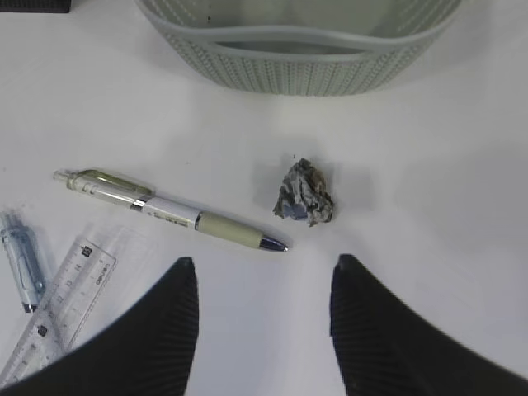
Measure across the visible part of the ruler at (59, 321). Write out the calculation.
Physical span ≈ 2.7 cm
Opposite edges: (37, 310), (78, 332)
Span in the image = √((78 - 37)² + (332 - 310)²) = 47 px
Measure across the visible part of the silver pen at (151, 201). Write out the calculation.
Physical span ≈ 15.1 cm
Opposite edges: (57, 170), (287, 247)
Span in the image = √((287 - 57)² + (247 - 170)²) = 243 px
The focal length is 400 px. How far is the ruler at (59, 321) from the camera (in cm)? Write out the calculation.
Depth = focal length · physical span / span in the image = 400 · 2.7 / 47 = 23.0 cm
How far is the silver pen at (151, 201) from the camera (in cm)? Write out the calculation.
Depth = focal length · physical span / span in the image = 400 · 15.1 / 243 = 24.9 cm
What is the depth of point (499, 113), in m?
0.244
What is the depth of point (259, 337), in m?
0.229
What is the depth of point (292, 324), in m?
0.229
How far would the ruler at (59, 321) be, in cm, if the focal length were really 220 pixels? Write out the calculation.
Depth = focal length · physical span / span in the image = 220 · 2.7 / 47 = 12.6 cm
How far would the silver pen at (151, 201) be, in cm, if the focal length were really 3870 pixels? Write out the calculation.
Depth = focal length · physical span / span in the image = 3870 · 15.1 / 243 = 240.5 cm
